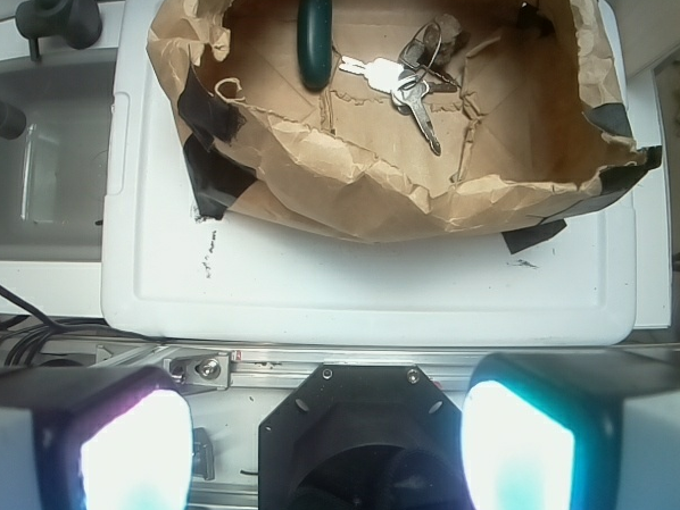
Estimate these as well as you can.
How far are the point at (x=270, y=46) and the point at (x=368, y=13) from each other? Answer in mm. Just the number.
88
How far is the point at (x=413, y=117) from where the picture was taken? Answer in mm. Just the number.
305
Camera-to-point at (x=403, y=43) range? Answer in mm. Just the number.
310
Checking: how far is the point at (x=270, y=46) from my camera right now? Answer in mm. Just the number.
303
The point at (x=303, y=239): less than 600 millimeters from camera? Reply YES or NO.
YES.
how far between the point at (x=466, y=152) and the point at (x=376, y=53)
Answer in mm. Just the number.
111
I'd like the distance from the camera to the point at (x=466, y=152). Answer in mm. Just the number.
304
